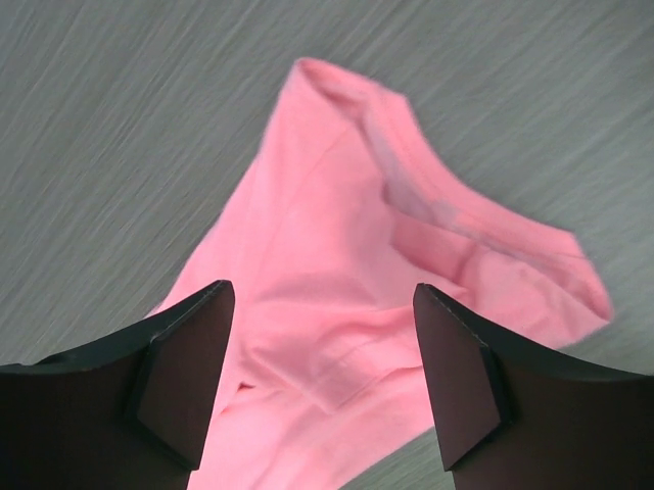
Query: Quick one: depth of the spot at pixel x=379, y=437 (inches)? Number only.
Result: 11.4
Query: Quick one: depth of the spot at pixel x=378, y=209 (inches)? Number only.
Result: 10.7
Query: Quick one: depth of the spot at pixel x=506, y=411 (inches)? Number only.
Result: 2.9
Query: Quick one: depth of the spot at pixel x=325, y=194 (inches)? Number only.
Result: 11.1
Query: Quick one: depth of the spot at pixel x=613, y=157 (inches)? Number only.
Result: 8.9
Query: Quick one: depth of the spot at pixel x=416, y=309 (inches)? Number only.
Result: 5.8
